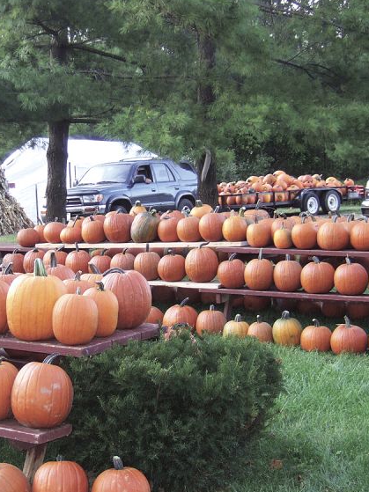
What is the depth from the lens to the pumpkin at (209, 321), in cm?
715.2
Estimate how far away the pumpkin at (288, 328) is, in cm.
677.3
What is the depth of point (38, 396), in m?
3.449
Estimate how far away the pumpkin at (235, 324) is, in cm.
699.6
